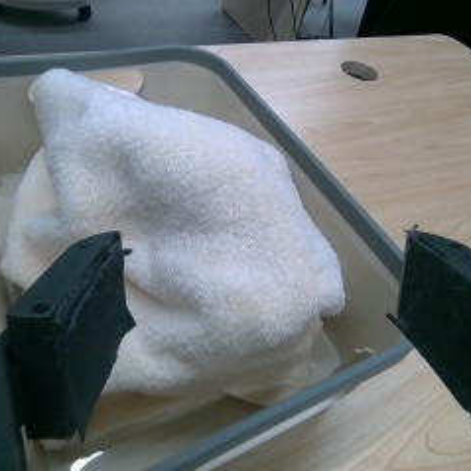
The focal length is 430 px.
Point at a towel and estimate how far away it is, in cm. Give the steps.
Location: (196, 225)
Edge pixels: (155, 395), (201, 115)
Size in the image = √((201 - 155)² + (395 - 115)²) = 284 px
Real size ≈ 12.7 cm
Distance from the camera = focal length · real size / size in the image = 430 · 12.7 / 284 = 19.2 cm
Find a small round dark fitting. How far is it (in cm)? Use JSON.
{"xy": [361, 69], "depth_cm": 55.1}
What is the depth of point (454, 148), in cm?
45.9
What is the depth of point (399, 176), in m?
0.412
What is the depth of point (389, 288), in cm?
22.2
